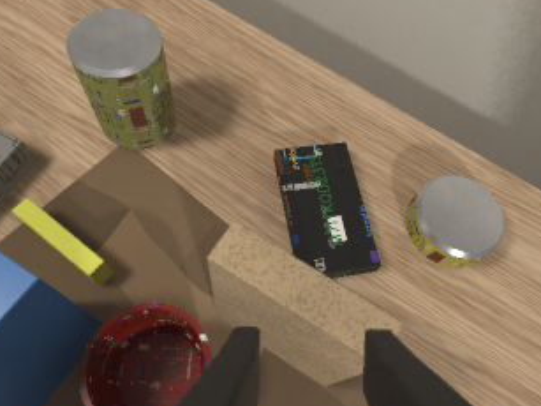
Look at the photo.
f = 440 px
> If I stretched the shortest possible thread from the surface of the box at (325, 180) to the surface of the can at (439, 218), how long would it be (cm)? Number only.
4.0
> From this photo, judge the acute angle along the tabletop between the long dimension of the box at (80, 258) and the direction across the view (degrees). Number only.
37
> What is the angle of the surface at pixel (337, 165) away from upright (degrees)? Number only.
90
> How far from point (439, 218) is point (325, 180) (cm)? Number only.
11.0
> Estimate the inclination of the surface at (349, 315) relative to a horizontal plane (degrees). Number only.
0
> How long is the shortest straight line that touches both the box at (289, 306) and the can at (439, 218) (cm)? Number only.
12.6
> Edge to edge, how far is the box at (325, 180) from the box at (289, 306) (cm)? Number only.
3.7
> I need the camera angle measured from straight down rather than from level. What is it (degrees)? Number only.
26
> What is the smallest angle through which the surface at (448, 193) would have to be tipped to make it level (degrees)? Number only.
0
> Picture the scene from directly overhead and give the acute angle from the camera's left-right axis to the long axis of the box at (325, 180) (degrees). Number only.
80
